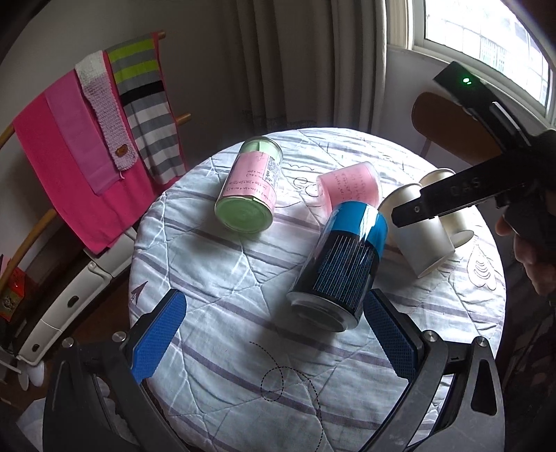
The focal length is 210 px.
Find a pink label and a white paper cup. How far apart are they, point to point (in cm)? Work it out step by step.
Pink label: at (253, 175), depth ≈ 23.2 cm
White paper cup: at (423, 242), depth ≈ 16.8 cm
Gap in the image plane ≈ 18.1 cm
Depth gap = 23.2 - 16.8 = 6.4 cm
Straight-line distance = sqrt(gap in the image plane^2 + depth gap^2) = sqrt(18.1^2 + 6.4^2) = 19.2 cm
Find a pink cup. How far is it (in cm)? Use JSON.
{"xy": [356, 182], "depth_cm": 22.4}
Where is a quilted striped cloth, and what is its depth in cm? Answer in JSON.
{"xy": [147, 83], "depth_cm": 61.5}
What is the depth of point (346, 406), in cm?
12.6
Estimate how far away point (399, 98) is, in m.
0.603
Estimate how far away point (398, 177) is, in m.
0.298
